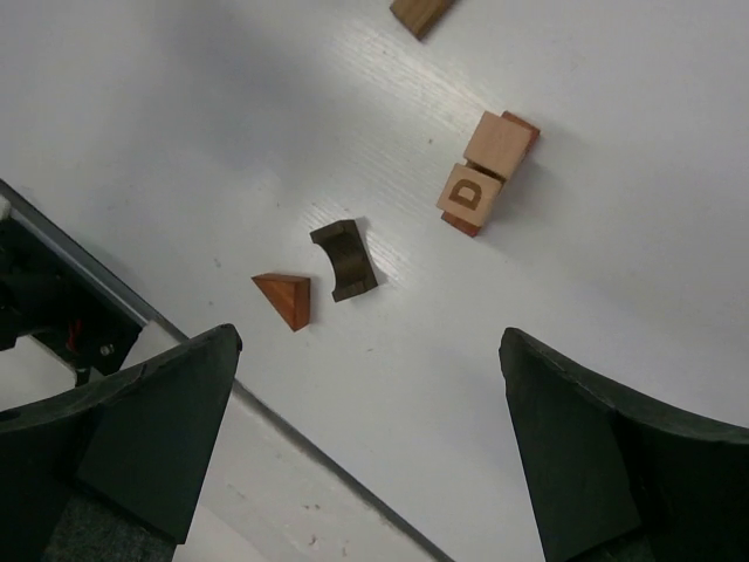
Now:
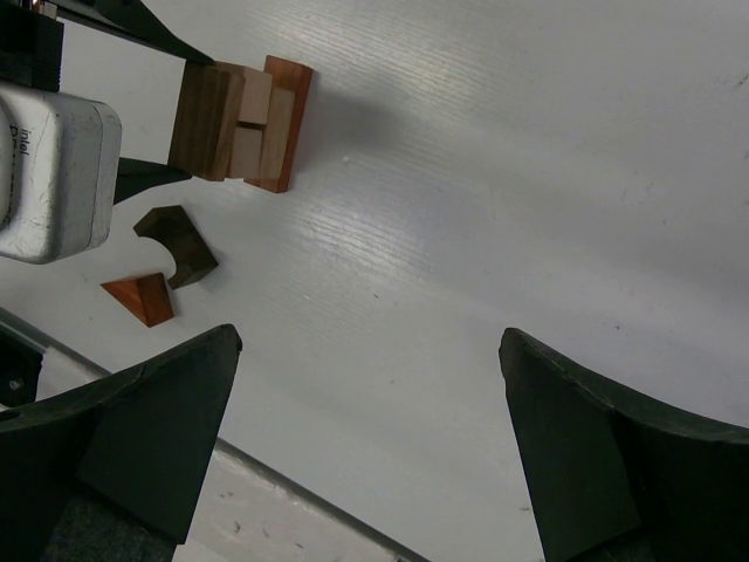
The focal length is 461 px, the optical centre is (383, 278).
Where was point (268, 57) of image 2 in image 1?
[507, 114]
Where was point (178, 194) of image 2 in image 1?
[359, 210]
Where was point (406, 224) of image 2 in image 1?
[590, 295]
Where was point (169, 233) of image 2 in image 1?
[343, 246]
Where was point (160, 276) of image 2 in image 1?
[308, 282]
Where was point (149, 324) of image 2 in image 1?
[294, 328]
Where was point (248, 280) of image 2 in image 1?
[406, 307]
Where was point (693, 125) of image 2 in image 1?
out of view
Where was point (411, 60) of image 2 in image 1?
[642, 152]
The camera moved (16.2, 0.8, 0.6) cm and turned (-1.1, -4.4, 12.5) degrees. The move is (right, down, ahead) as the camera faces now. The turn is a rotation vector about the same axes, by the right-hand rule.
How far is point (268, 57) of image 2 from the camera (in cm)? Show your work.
In image 1: (507, 114)
Lens distortion: small
With the camera's turn undone = (507, 114) rotated by (1.1, 4.4, -12.5) degrees = (506, 73)
Disparity in x = 506 - 268 = 238 px
Pixels from centre = 506 - 383 = 123 px
Depth = (focal length * move right - pixels from centre * move ahead) / disparity = (461 * 16.2 - 123 * 0.6) / 238 = (7468.2 - 73.8) / 238 = 7394.4 / 238 = 31.1 cm
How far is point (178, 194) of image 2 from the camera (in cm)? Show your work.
In image 1: (359, 210)
Lens distortion: small
With the camera's turn undone = (359, 210) rotated by (1.1, 4.4, -12.5) degrees = (379, 204)
Disparity in x = 379 - 178 = 201 px
Pixels from centre = 379 - 383 = -4 px
Depth = (focal length * move right - pixels from centre * move ahead) / disparity = (461 * 16.2 - (-4) * 0.6) / 201 = (7468.2 - (-2.4)) / 201 = 7470.6 / 201 = 37.2 cm
